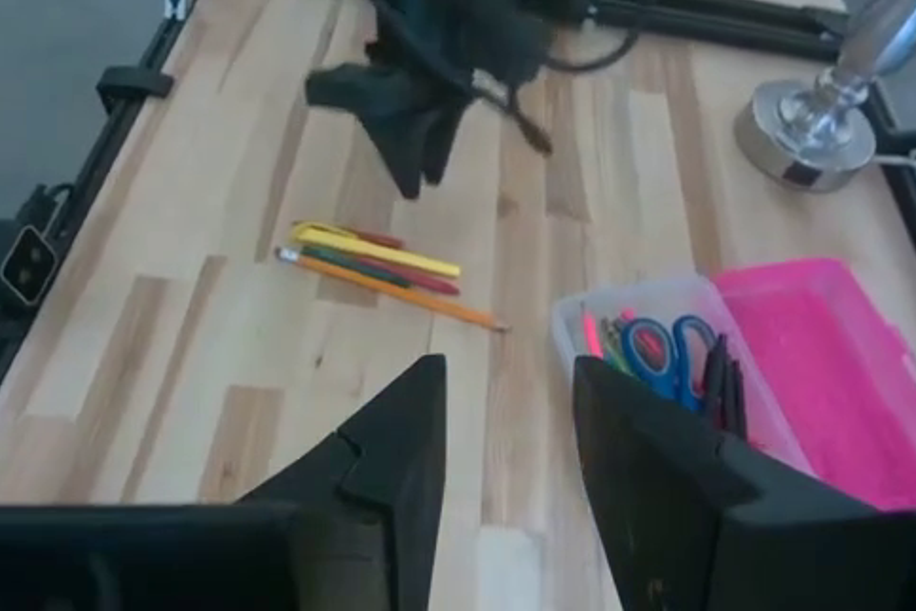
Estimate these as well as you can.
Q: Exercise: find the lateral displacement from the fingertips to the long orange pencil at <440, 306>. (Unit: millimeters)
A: left 21
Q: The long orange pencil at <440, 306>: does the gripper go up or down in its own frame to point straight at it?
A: down
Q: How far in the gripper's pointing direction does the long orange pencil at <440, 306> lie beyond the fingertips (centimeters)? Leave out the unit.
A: 33.7
